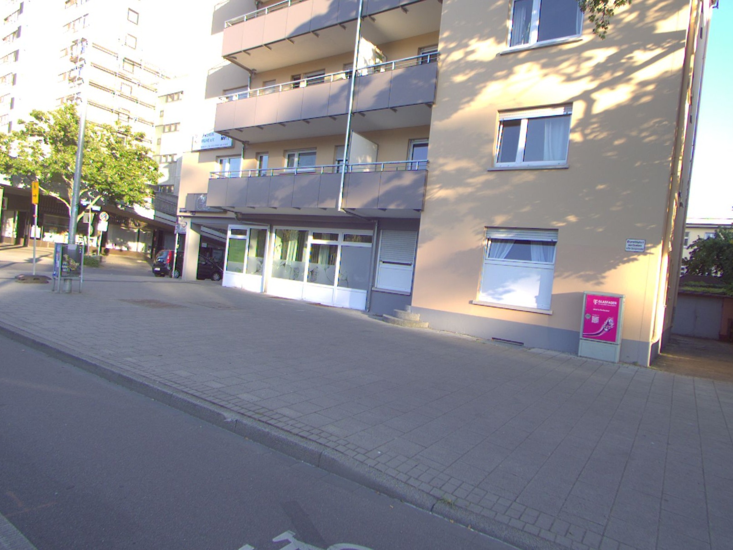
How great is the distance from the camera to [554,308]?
9.96m

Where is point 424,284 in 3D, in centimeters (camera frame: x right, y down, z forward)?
(156, 25, 1195)

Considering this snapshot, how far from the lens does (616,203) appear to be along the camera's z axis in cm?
930

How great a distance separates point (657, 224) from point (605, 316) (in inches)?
80.3

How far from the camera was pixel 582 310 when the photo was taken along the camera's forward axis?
9581 millimetres

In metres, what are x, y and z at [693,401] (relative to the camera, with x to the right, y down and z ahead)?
(4.86, 1.80, 6.42)

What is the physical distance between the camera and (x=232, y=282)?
1931 cm

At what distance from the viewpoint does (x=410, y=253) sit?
13998 millimetres

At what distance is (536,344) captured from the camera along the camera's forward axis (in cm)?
1009

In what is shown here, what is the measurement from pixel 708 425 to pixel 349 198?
10.1 metres

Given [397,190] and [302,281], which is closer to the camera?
[397,190]

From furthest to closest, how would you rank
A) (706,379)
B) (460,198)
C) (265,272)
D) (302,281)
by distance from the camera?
(265,272)
(302,281)
(460,198)
(706,379)

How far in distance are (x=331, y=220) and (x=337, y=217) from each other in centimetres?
30

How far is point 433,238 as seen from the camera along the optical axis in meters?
11.9

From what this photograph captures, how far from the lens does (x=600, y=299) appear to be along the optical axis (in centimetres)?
903

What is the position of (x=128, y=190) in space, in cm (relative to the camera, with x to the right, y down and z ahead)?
(-1548, -527, 3040)

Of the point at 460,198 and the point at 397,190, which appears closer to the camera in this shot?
the point at 460,198

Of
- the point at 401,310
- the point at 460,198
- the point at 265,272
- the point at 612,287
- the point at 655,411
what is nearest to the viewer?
the point at 655,411

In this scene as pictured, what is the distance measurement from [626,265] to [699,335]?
65.8ft

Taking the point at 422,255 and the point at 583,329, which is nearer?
the point at 583,329

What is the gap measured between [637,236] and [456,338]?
14.2 feet

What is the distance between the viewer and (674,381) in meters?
7.60

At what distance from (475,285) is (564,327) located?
2.30m
